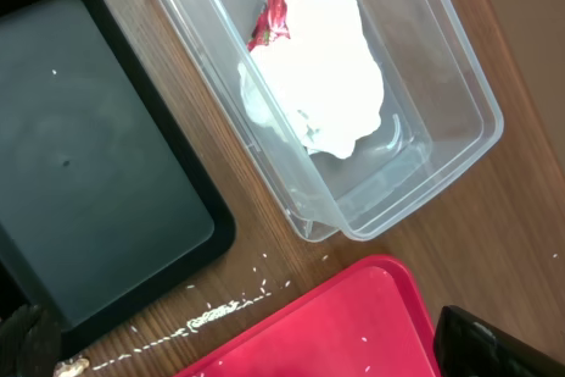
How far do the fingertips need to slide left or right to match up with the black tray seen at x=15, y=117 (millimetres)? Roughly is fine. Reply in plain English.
Roughly 189 millimetres to the left for the black tray seen at x=15, y=117.
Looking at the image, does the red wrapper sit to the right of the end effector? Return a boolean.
true
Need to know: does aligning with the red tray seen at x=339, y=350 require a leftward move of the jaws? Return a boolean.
false
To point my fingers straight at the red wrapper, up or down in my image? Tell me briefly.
Up, in its own frame.
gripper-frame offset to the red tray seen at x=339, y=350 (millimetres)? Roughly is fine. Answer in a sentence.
The fingertips will meet the red tray seen at x=339, y=350 after a gripper-frame move of 96 millimetres to the right, 258 millimetres down and 219 millimetres forward.
